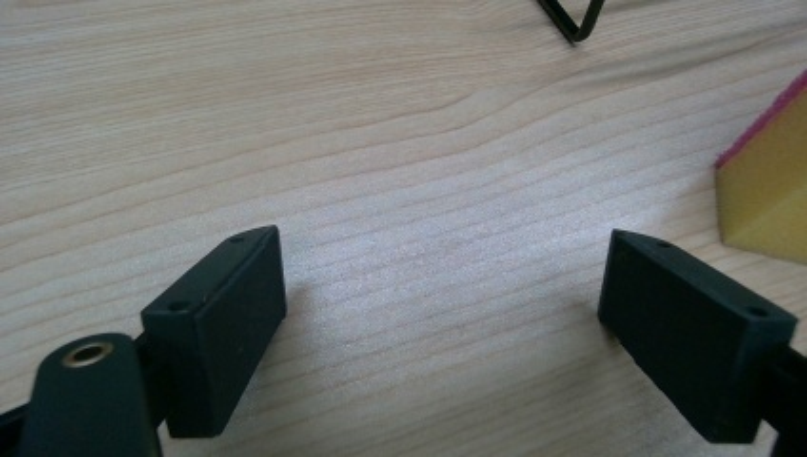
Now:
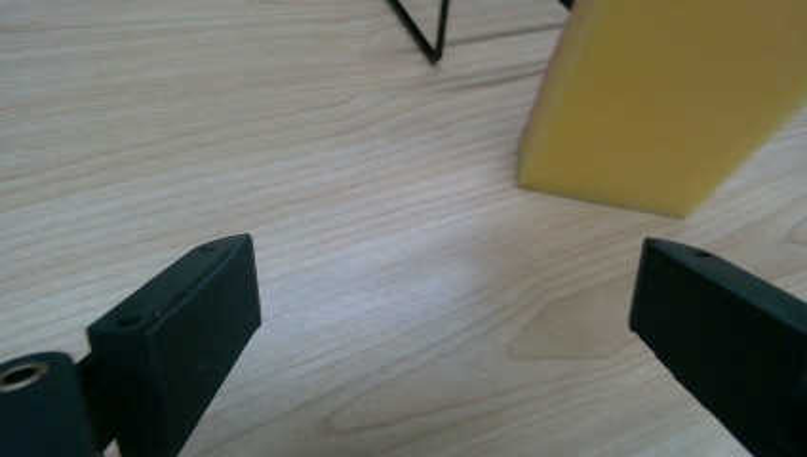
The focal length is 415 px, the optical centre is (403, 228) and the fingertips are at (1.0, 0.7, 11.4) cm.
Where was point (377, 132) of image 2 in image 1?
[505, 150]
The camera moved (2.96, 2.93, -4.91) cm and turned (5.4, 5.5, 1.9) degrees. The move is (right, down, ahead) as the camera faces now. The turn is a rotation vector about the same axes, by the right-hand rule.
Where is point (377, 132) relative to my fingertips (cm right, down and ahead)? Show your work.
Same point in image 1: (505, 150)
Lens distortion: small
Without the rotation = (505, 150) rotated by (-5.4, -5.5, -1.9) degrees = (461, 188)
Disparity in x = 461 - 377 = 84 px
Pixels from centre = 461 - 403 = 58 px
Depth = (focal length * move right - pixels from centre * move ahead) / disparity = (415 * 2.96 - 58 * (-4.91)) / 84 = (1228.4 - (-284.78)) / 84 = 1513.18 / 84 = 18.0 cm
Right of the camera = (x - centre x) * depth / focal length = (377 - 403) * 18.0 / 415 = -1.1 cm
Down from the camera = (y - centre y) * depth / focal length = (132 - 228) * 18.0 / 415 = -4.2 cm
From the fingertips = (right, down, depth) - fingertips = (-1.1, -4.2, 18.0) - (1.0, 0.7, 11.4) = (-2.1, -4.9, 6.6) cm
Between the fingers? no
